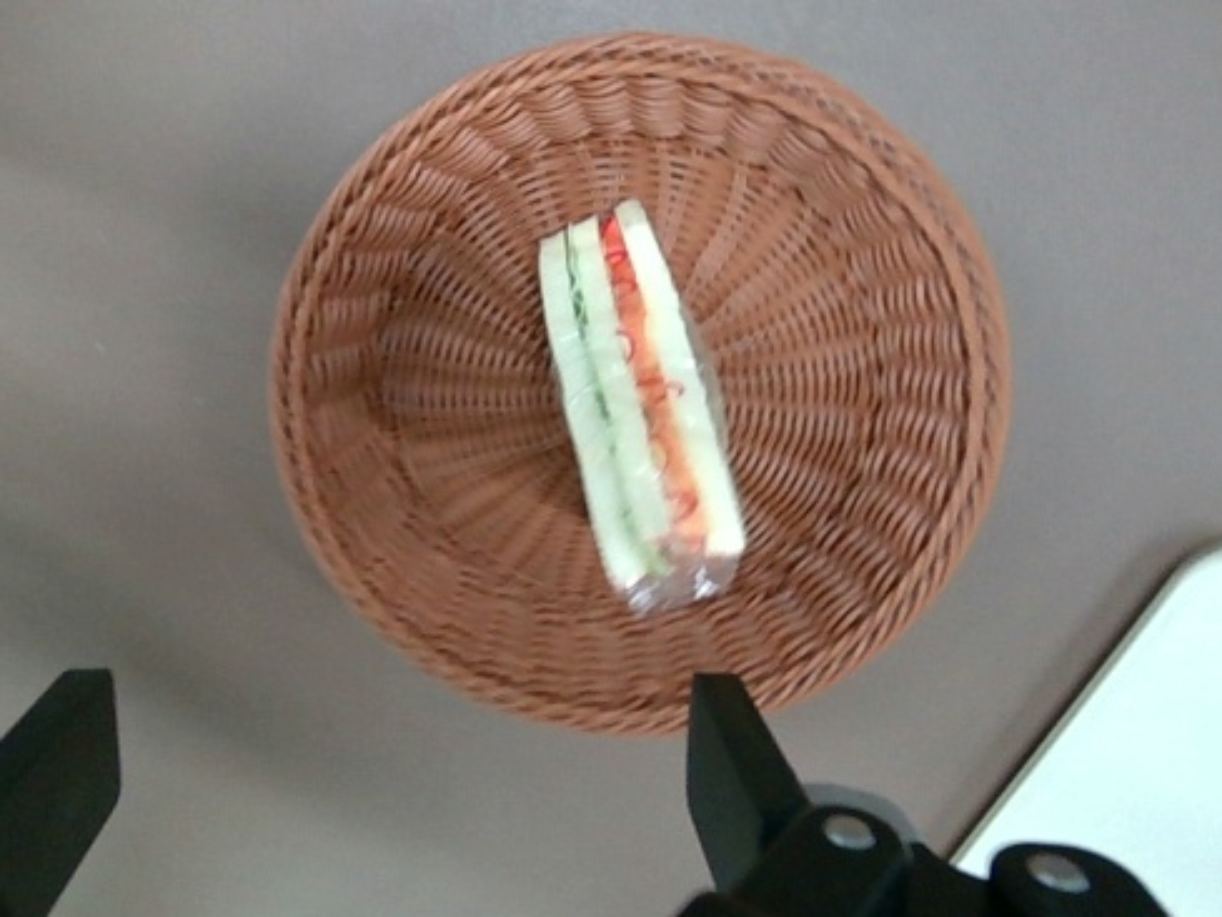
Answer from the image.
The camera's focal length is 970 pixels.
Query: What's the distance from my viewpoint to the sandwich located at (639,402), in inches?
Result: 13.8
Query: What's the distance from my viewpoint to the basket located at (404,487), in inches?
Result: 17.9
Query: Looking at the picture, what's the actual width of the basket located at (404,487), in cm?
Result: 28.9
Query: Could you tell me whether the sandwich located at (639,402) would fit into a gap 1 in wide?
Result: nope
